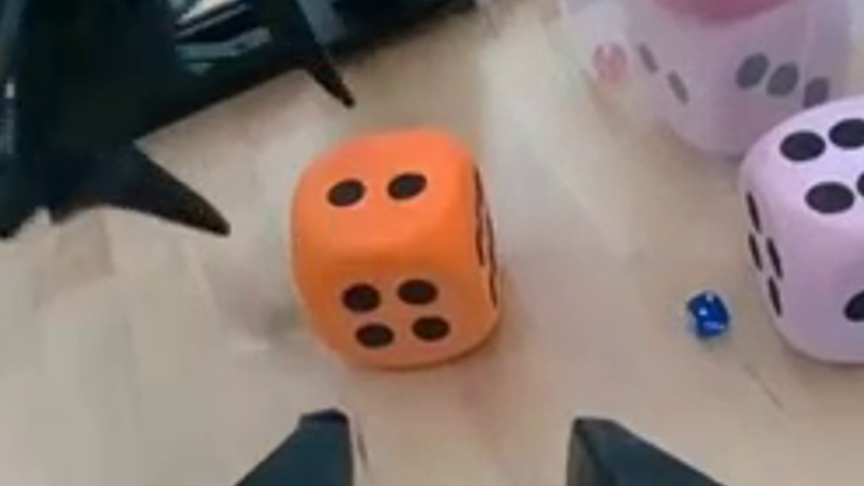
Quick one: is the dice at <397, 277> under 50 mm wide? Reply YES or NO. NO
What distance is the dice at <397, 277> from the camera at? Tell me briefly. From where the picture was taken, the dice at <397, 277> is about 0.473 m away.
